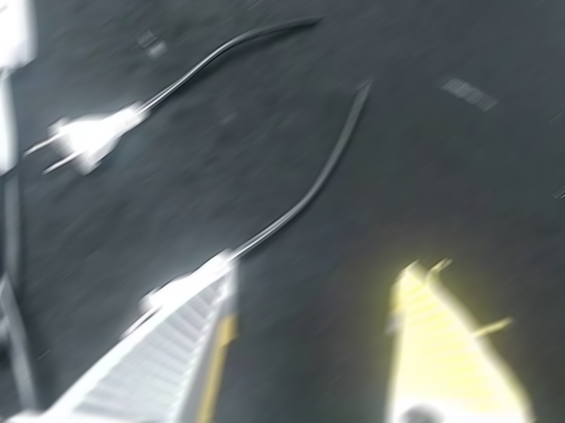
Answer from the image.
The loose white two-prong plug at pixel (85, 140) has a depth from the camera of 197 millimetres.
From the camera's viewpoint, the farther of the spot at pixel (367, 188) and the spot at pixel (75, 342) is the spot at pixel (367, 188).
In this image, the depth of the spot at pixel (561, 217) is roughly 258 millimetres.
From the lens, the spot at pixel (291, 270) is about 206 millimetres away.
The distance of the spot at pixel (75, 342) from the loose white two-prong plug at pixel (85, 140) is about 85 millimetres.
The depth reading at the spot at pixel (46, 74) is 218 millimetres.
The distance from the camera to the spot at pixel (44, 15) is 232 millimetres.
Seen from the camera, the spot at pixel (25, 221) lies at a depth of 188 millimetres.
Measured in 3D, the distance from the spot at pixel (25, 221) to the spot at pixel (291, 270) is 116 millimetres.
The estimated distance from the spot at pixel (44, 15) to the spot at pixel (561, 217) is 303 millimetres.
